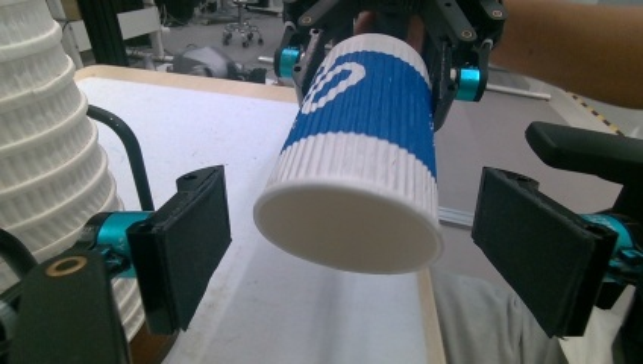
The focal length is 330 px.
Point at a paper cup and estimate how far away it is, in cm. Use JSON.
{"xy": [346, 203], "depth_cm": 9.8}
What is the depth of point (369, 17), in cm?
19.8
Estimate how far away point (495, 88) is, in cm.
271.8
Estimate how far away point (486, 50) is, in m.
0.163
